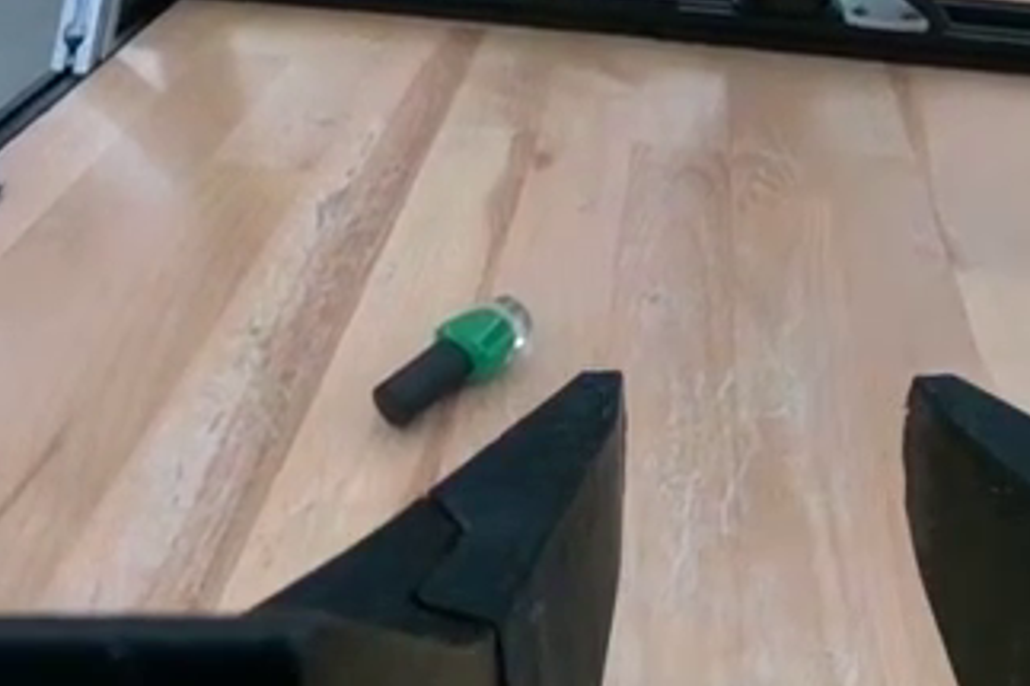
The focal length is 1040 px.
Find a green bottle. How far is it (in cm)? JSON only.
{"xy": [479, 339], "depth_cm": 35.1}
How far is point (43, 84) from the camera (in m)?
0.498
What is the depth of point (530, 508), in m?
0.073
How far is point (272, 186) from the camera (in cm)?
44.4
